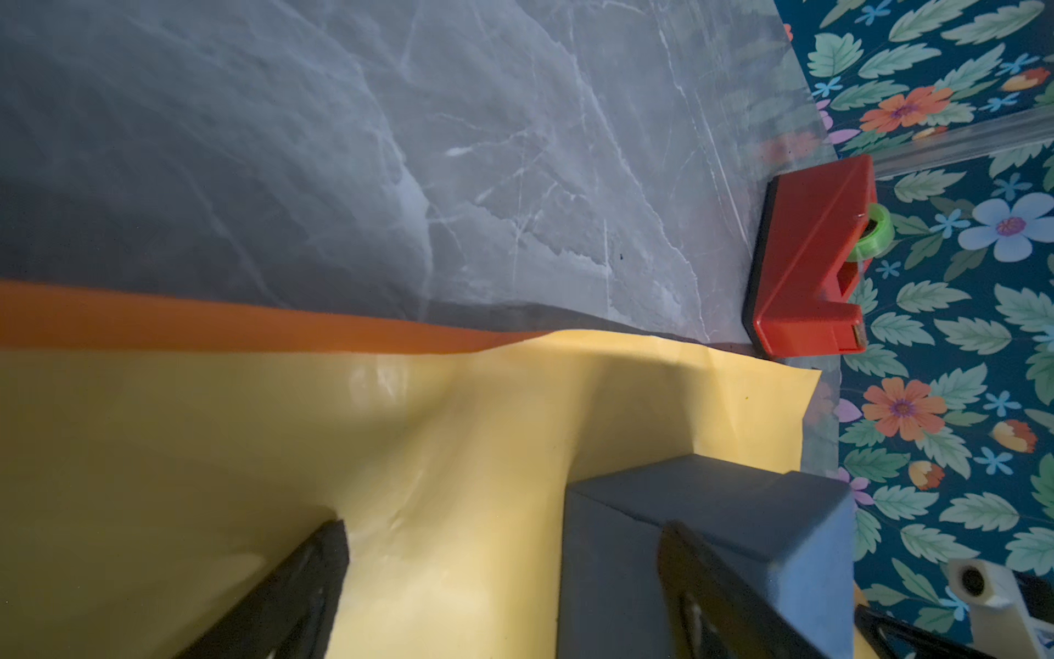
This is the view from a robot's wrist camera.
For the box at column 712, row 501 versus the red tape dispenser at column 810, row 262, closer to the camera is the box.
